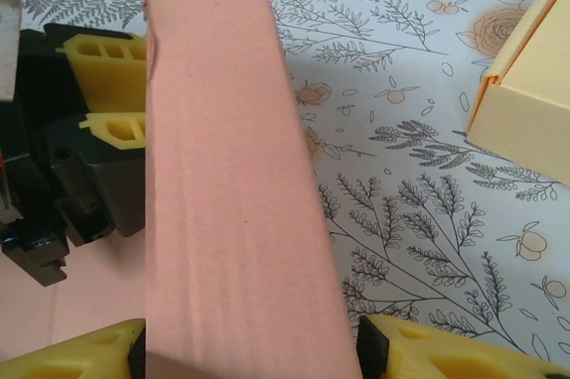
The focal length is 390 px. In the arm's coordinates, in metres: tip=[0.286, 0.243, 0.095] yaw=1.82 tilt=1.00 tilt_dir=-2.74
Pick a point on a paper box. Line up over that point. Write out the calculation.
Paper box: pixel (520, 118)
Where the gripper would land: (260, 334)
Gap right in the picture ≈ 0.103 m
Gap up in the picture ≈ 0.089 m
Picture right, in the arm's axes = (cos(yaw), sin(yaw)) = (cos(1.82), sin(1.82)) = (-0.247, 0.969)
Picture up, in the arm's axes = (-sin(yaw), cos(yaw)) = (-0.969, -0.247)
Move = gap right · picture right + gap up · picture up = 0.103 · (-0.247, 0.969) + 0.089 · (-0.969, -0.247) = (-0.112, 0.078) m
Target = tip + move = (0.286, 0.243) + (-0.112, 0.078) = (0.174, 0.321) m
Length of the move = √((-0.112)² + 0.078²) = 0.136 m
Lined up before moving (within 0.02 m)? 0.136 ≥ 0.02, so no
